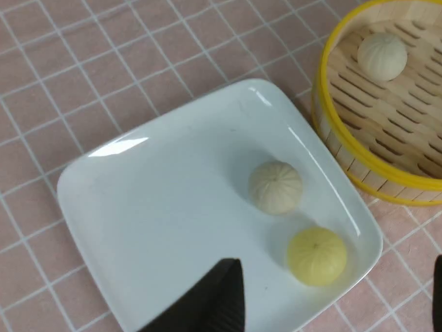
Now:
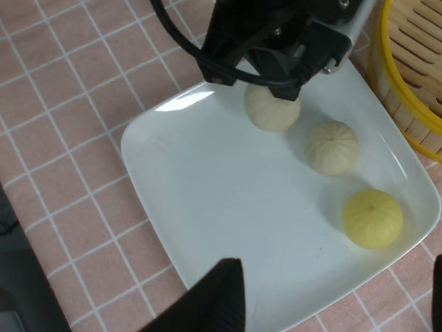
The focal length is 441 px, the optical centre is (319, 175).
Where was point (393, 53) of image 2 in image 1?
[334, 97]
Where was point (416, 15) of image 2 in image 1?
[354, 62]
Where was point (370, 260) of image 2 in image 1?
[316, 299]
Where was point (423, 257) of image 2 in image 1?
[368, 291]
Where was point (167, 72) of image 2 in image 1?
[108, 114]
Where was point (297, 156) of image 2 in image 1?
[241, 196]
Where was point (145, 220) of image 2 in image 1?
[82, 265]
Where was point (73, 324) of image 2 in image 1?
out of view
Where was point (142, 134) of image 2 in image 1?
[80, 177]
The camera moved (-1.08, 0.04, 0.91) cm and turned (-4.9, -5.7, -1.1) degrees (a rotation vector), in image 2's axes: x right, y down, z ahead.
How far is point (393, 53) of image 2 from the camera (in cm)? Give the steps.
In image 1: (334, 97)
Lens distortion: small
With the camera's turn undone = (334, 97) rotated by (4.9, 5.7, 1.1) degrees = (381, 57)
Parallax in x = 381 - 393 = -12 px
Pixels from centre = 381 - 319 = 62 px
Depth = (focal length · move right - pixels from centre · move ahead) / parallax = (441 · (-1.08) - 62 · 0.91) / (-12) = (-476.28 - 56.42) / (-12) = -532.7 / (-12) = 44.4 cm
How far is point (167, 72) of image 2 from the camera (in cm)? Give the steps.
In image 1: (108, 114)
Lens distortion: small
With the camera's turn undone = (108, 114) rotated by (4.9, 5.7, 1.1) degrees = (158, 75)
Parallax in x = 158 - 167 = -9 px, too small to triangulate
Depth ≈ 45.7 cm
